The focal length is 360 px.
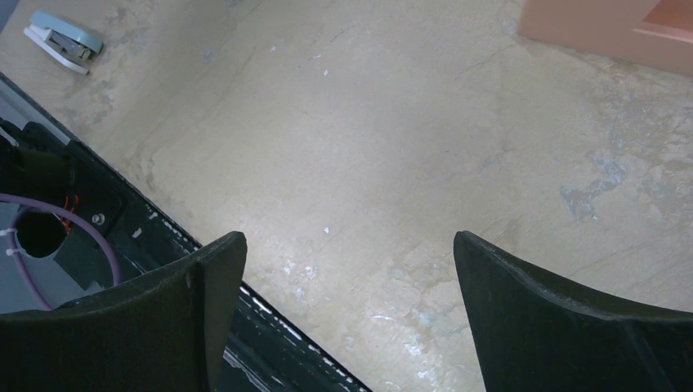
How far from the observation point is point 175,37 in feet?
1.411

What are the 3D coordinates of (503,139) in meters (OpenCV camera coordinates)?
(0.137, -0.057, 0.323)

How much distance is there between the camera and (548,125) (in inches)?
12.38

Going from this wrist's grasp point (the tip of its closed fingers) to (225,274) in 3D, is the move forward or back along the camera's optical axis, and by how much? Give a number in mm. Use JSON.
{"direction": "back", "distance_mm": 25}

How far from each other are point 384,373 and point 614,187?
0.260 m

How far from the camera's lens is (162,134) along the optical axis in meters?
0.420

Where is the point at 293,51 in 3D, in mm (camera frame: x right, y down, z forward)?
(-65, -164, 386)

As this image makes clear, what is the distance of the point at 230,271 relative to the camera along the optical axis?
13.0 centimetres

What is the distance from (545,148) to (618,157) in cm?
5.7

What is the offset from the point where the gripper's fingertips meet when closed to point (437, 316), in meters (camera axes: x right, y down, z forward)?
(0.078, 0.089, 0.173)

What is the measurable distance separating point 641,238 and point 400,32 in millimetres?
285

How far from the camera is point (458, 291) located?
1.049ft

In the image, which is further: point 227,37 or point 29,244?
point 29,244

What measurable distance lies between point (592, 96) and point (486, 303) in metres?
0.284

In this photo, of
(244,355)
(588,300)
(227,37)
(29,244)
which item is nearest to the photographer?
(588,300)

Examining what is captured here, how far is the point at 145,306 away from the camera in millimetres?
78

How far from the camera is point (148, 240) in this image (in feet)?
1.333

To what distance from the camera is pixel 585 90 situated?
309mm

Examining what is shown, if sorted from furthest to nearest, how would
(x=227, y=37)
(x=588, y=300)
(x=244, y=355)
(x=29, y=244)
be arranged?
1. (x=29, y=244)
2. (x=227, y=37)
3. (x=244, y=355)
4. (x=588, y=300)

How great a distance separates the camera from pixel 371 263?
0.342m

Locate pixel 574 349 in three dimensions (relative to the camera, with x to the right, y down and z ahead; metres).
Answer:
(0.044, 0.029, 0.069)

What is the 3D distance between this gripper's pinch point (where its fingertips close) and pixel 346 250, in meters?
0.203

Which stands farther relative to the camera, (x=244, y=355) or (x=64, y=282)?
(x=64, y=282)

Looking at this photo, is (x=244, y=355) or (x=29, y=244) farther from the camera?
(x=29, y=244)

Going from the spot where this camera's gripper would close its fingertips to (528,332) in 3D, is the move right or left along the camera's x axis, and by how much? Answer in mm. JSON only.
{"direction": "right", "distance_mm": 45}

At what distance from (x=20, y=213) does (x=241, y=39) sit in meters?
0.365

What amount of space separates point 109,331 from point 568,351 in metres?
0.090
